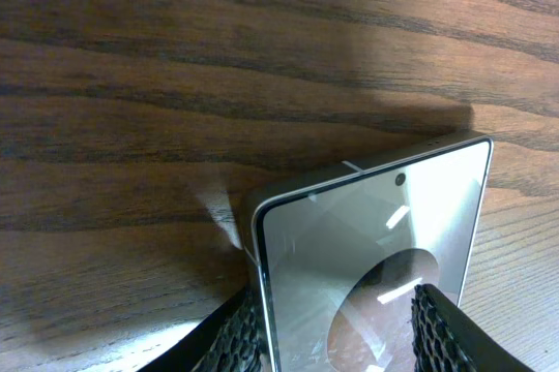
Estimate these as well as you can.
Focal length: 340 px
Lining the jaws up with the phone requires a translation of 8 mm right and 27 mm up.
